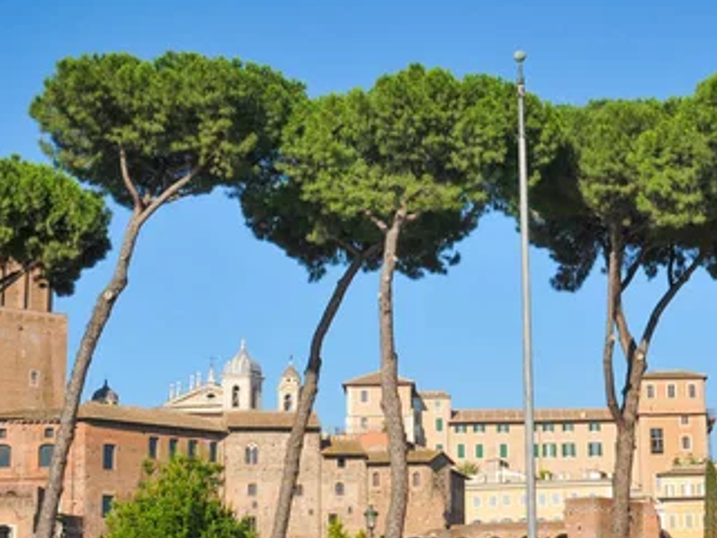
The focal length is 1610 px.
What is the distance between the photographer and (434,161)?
1142 inches

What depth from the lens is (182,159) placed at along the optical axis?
29835 mm

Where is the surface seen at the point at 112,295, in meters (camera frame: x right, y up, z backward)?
(-4.19, -0.46, -27.62)

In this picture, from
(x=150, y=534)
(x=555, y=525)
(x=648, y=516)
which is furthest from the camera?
(x=555, y=525)

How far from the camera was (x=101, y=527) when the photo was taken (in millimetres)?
70456

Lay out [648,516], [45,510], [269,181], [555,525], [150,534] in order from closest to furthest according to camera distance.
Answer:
[45,510], [269,181], [150,534], [648,516], [555,525]

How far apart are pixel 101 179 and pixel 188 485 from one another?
17.8 metres

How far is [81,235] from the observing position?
31.2 metres

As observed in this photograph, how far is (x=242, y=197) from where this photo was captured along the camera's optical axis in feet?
104

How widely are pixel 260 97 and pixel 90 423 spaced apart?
43.8m

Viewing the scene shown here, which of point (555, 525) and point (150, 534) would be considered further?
point (555, 525)

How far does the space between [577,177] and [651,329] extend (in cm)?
313

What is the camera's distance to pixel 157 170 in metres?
29.8

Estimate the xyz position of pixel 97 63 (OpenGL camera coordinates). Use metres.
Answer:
(-4.69, 3.69, -29.05)

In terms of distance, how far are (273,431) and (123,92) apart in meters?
51.1

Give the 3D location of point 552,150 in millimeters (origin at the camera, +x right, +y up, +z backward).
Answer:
(3499, 2133, -28844)

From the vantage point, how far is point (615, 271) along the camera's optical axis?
2944 centimetres

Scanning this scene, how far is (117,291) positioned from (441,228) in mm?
6879

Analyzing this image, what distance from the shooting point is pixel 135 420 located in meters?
73.8

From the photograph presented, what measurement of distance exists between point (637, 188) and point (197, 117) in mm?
7976

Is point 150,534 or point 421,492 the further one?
point 421,492

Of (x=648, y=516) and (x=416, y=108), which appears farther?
(x=648, y=516)

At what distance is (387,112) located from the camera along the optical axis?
2865 centimetres
